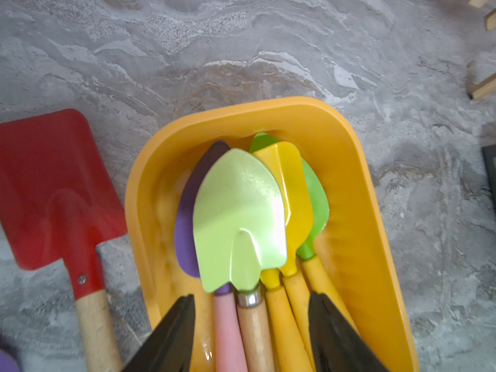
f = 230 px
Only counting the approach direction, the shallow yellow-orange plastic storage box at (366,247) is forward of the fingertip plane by 3.1 inches.
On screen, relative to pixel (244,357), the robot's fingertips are higher.
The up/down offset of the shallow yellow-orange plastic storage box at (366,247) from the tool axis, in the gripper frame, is 1.9 inches down.
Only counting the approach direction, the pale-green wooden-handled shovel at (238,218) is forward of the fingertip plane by 2.7 inches.
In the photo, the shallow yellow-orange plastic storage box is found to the right of the gripper.
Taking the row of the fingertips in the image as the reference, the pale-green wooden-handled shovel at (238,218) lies above it.
